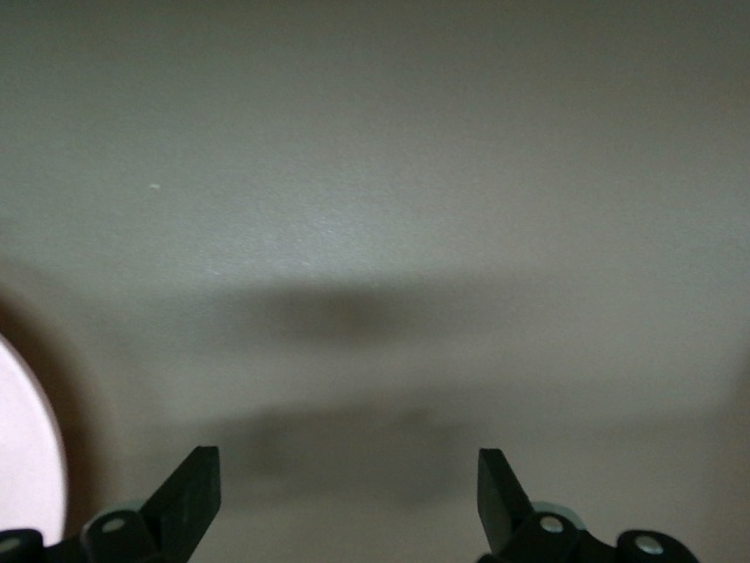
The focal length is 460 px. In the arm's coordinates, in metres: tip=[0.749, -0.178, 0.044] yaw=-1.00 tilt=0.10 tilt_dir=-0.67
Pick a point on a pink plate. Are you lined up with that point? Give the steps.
Pink plate: pixel (24, 459)
Where the gripper would land: (347, 412)
Gap right in the picture ≈ -0.136 m
Gap up in the picture ≈ -0.008 m
Picture right, in the arm's axes = (cos(yaw), sin(yaw)) = (cos(-1.00), sin(-1.00)) = (0.540, -0.841)
Picture up, in the arm's axes = (-sin(yaw), cos(yaw)) = (0.841, 0.540)
Move = gap right · picture right + gap up · picture up = -0.136 · (0.540, -0.841) + (-0.008) · (0.841, 0.540) = (-0.080, 0.110) m
New position = tip + move = (0.749, -0.178) + (-0.080, 0.110) = (0.669, -0.068) m
Length of the move = √((-0.080)² + 0.110²) = 0.136 m
Lined up (within 0.02 m)? 0.136 ≥ 0.02, so no
